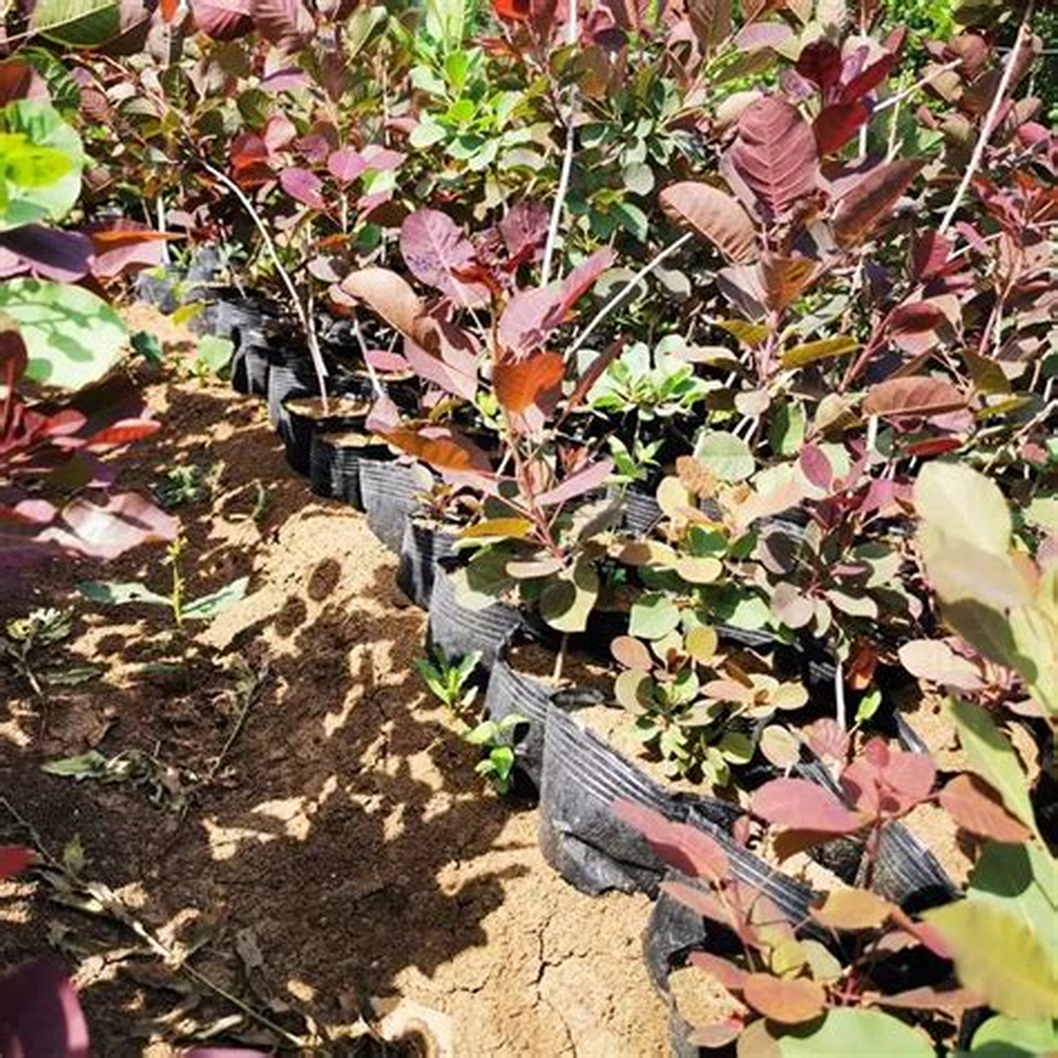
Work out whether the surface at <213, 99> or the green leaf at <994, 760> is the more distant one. Farther: the surface at <213, 99>
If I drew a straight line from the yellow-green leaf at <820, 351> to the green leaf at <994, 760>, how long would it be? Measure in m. Just about 0.55 m.
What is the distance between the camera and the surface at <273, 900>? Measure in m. It's roughly 1.32 m from the lens.
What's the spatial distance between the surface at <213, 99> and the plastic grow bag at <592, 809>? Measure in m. Roughly 1.12 m in a straight line.
